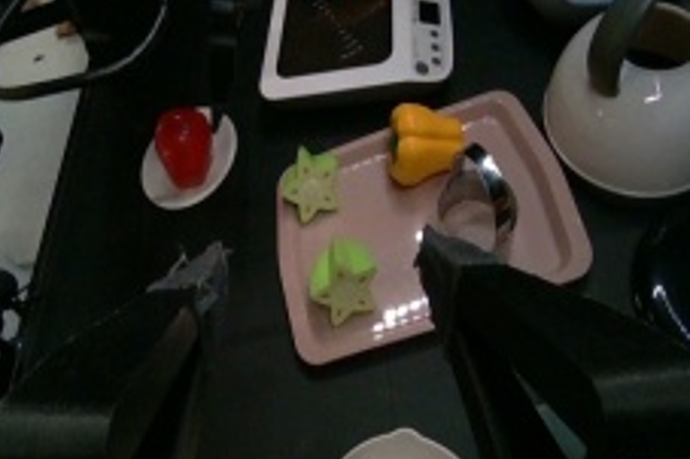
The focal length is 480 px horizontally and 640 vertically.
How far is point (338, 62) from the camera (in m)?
0.442
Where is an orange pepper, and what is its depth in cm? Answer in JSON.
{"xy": [430, 138], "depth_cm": 37.7}
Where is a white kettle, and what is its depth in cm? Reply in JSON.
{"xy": [627, 89], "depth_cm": 31.5}
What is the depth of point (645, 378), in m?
0.073
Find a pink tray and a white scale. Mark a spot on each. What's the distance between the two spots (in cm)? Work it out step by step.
Pink tray: at (521, 241), depth ≈ 34.5 cm
White scale: at (357, 22), depth ≈ 46.3 cm
Difference in the image plane ≈ 18.5 cm
Depth difference = 46.3 - 34.5 = 11.8 cm
Straight-line distance = √(difference in the image plane² + depth difference²) = √(18.5² + 11.8²) = 21.9 cm
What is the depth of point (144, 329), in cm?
9.4
